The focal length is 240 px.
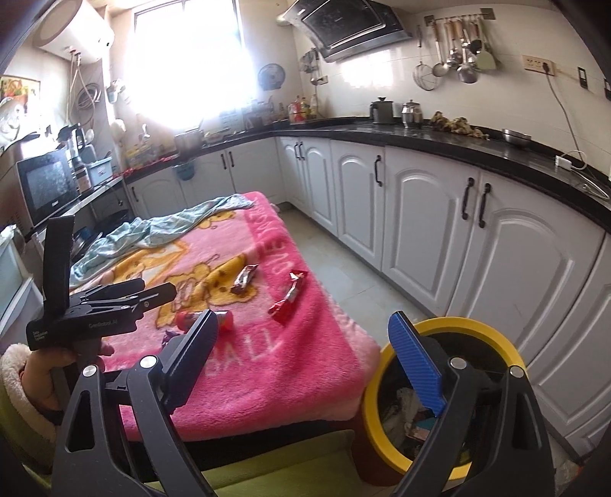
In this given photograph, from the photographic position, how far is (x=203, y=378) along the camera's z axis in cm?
26.2

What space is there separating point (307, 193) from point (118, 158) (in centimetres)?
169.6

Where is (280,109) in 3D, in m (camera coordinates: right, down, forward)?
(-0.236, -1.460, 2.094)

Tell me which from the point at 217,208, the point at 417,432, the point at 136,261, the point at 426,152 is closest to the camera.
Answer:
the point at 417,432

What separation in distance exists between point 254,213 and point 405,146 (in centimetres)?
53.5

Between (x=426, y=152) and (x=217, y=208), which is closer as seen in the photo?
(x=426, y=152)

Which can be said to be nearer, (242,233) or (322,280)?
(242,233)

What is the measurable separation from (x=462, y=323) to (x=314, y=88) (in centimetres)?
234.4

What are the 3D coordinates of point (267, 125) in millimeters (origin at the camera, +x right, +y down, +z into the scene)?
(-338, -1192, 1989)

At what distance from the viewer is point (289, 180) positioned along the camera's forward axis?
1.835 meters

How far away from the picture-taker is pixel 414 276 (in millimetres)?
878

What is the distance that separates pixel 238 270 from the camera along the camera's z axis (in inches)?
17.98

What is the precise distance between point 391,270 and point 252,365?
34.72 inches

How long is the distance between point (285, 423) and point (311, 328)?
0.138 m

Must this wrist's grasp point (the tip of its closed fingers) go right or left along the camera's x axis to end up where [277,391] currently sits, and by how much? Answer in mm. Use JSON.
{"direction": "left", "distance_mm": 32}

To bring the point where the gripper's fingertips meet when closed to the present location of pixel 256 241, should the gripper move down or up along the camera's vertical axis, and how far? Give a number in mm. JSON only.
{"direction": "up", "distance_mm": 59}

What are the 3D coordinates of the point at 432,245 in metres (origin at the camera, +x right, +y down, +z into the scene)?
(0.453, -0.021, 0.731)

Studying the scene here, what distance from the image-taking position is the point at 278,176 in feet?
6.287

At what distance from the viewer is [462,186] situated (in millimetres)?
537

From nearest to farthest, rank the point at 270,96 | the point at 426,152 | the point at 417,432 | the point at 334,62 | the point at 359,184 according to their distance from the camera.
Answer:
the point at 417,432
the point at 426,152
the point at 359,184
the point at 334,62
the point at 270,96

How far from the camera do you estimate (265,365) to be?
0.273 metres

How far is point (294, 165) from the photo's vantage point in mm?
1625

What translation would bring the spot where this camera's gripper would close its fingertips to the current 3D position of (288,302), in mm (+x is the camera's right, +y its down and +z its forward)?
(-24, 40, 220)

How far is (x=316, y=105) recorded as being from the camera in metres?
1.876

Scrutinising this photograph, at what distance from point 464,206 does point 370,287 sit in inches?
27.58

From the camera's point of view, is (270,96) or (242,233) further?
(270,96)

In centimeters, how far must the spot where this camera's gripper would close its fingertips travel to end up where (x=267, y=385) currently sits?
17.4
